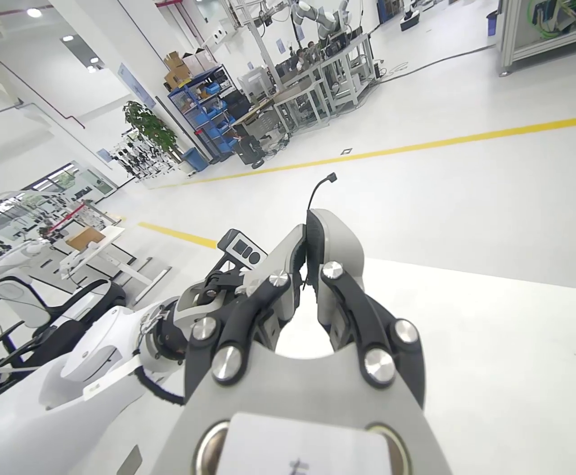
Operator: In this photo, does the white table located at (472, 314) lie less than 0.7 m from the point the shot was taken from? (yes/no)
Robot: yes
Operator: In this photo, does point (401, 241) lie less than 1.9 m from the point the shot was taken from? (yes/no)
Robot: yes
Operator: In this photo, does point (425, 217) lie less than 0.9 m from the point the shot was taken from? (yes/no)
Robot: no
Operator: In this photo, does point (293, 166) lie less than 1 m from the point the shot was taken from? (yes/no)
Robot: no
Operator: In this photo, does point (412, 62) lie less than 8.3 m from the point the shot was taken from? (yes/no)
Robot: yes
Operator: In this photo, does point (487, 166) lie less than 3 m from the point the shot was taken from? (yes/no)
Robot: yes
